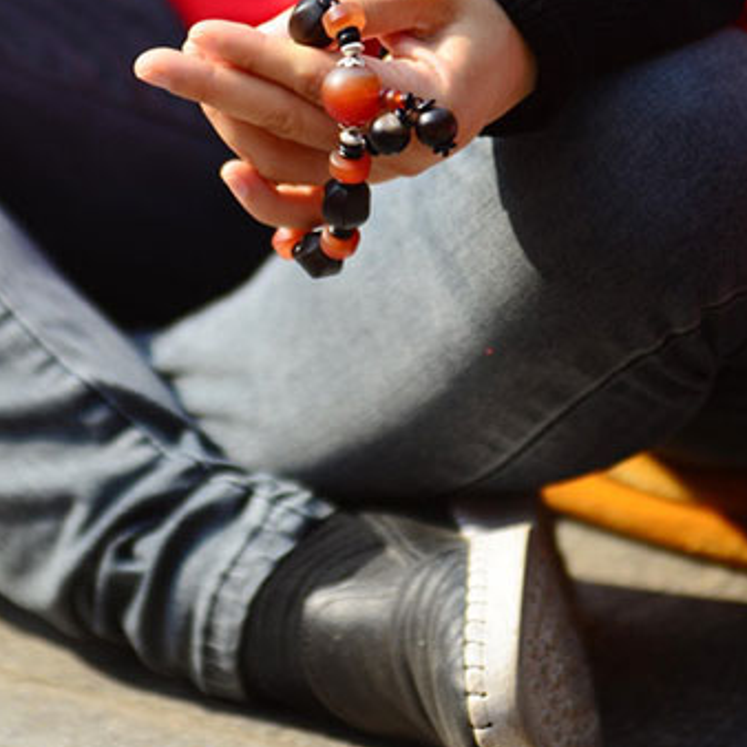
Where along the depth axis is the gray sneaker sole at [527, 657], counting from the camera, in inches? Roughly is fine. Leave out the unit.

49

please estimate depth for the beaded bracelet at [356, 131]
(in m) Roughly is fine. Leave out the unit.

1.15

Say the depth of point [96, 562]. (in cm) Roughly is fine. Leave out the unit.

136

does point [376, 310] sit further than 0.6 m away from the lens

yes

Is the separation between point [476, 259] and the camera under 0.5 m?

no

